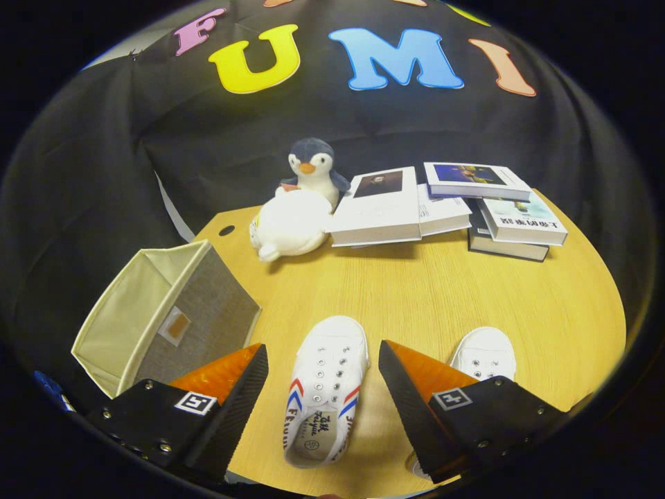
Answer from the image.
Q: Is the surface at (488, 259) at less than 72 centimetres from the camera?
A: yes
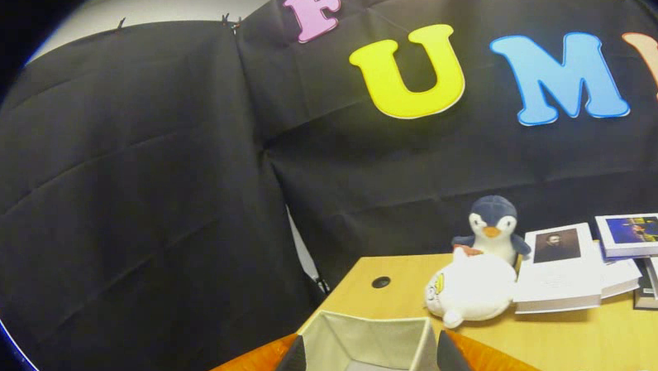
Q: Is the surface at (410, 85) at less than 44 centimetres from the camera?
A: no
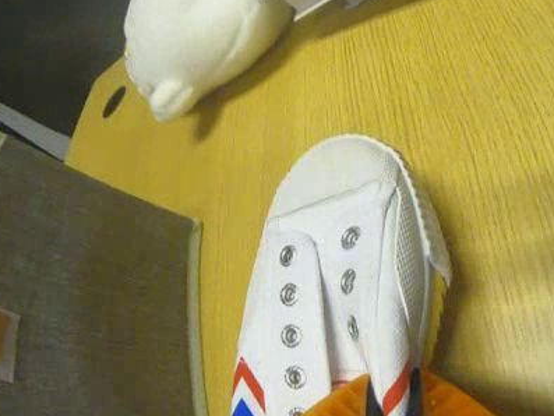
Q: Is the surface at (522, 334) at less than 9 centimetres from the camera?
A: no
